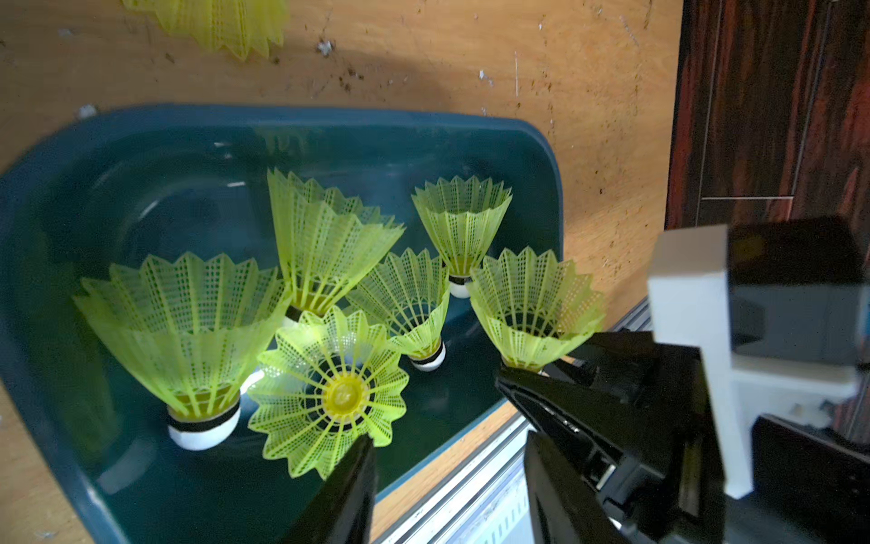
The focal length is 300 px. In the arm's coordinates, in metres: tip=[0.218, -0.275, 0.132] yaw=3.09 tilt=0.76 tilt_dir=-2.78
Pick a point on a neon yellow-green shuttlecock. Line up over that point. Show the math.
Neon yellow-green shuttlecock: pixel (327, 397)
Where the gripper would land: (335, 354)
Offset right in the image ≈ -0.006 m
Offset up in the image ≈ -0.019 m
Image right, in the arm's axes = (cos(yaw), sin(yaw)) = (cos(3.09), sin(3.09)) = (-0.999, 0.052)
Image up, in the arm's axes = (-sin(yaw), cos(yaw)) = (-0.052, -0.999)
Move = offset right · image right + offset up · image up = -0.006 · (-0.999, 0.052) + (-0.019) · (-0.052, -0.999) = (0.007, 0.019) m
New position = tip + move = (0.218, -0.275) + (0.007, 0.019) = (0.225, -0.256) m
Distance to move = √(0.007² + 0.019²) = 0.02025 m
Already lined up (within 0.02 m)? 0.02025 ≥ 0.02, so no
